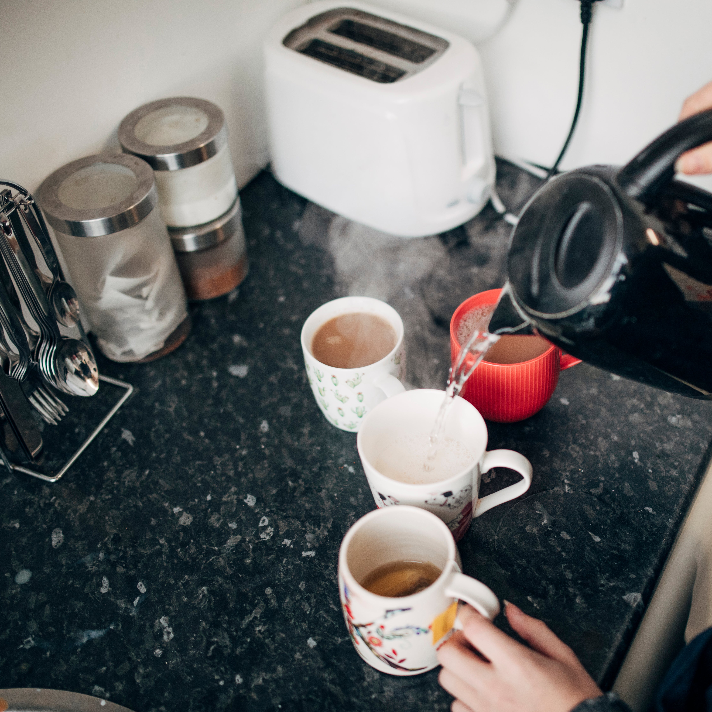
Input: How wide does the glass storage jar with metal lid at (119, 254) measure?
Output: 9.0 centimeters
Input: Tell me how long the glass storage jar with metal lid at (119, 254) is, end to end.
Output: 18.5 centimeters
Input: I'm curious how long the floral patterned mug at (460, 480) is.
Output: 13.0 centimeters
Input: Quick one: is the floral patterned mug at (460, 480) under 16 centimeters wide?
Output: Yes
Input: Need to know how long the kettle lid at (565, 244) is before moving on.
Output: 9.9 centimeters
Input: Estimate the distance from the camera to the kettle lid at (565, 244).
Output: 48.2 centimeters
